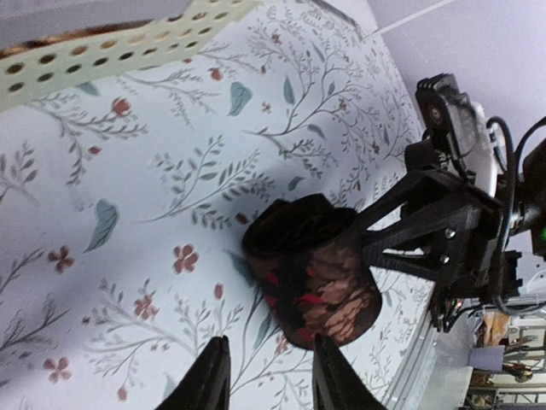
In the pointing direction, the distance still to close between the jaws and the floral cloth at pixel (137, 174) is 0.075 metres.
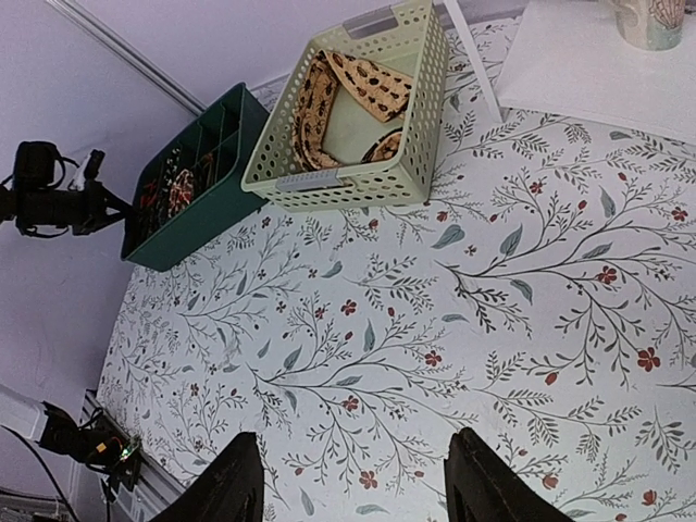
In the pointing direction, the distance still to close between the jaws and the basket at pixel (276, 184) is 0.311 metres.
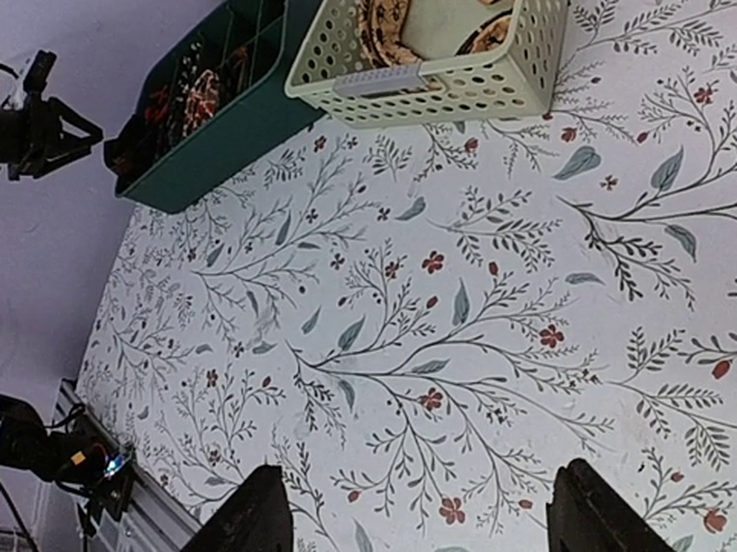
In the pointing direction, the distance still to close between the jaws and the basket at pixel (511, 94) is 0.279 metres.
